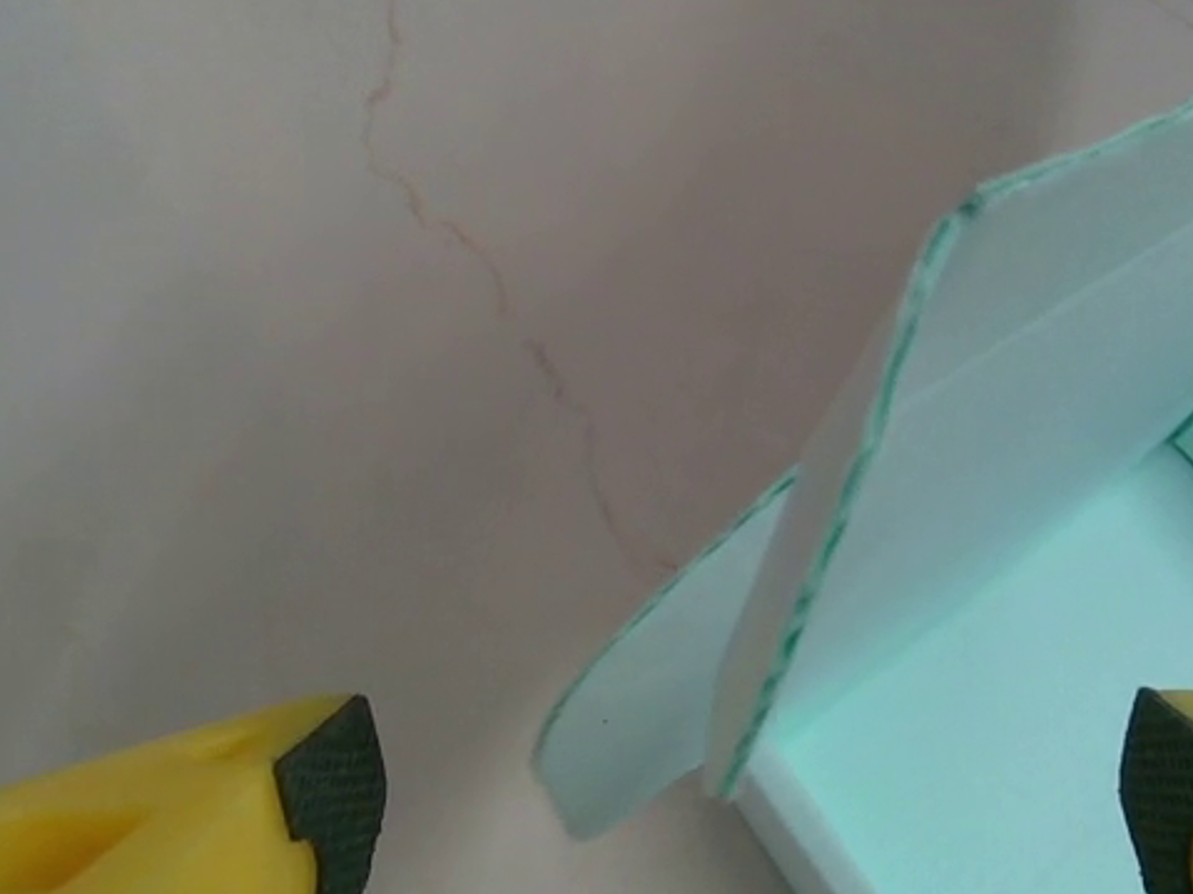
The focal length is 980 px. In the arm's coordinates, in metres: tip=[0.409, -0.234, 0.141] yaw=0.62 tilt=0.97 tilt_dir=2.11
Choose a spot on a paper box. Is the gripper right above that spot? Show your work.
Paper box: at (932, 803)
Where the gripper would land: (686, 846)
Error right in the image: about 0.052 m
Error up in the image: about 0.008 m
Image right, in the arm's axes = (cos(yaw), sin(yaw)) = (cos(0.62), sin(0.62)) = (0.814, 0.581)
Image up, in the arm's axes = (-sin(yaw), cos(yaw)) = (-0.581, 0.814)
Move = error right * image right + error up * image up = 0.052 * (0.814, 0.581) + 0.008 * (-0.581, 0.814) = (0.038, 0.037) m
New position = tip + move = (0.409, -0.234) + (0.038, 0.037) = (0.447, -0.197) m
Distance to move = sqrt(0.038^2 + 0.037^2) = 0.053 m
Lined up (within 0.02 m)? 0.053 >= 0.02, so no
